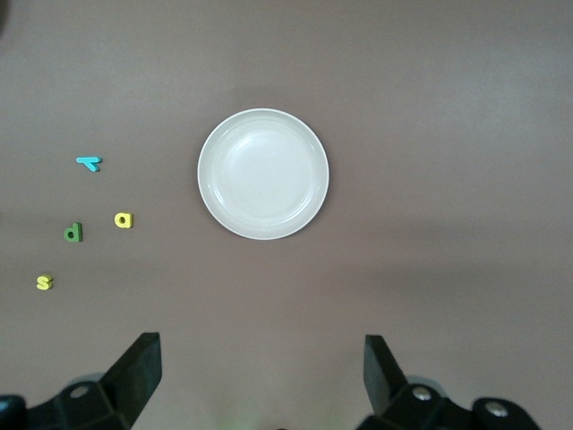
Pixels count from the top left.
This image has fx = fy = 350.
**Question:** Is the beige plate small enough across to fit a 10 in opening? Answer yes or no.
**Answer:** Yes

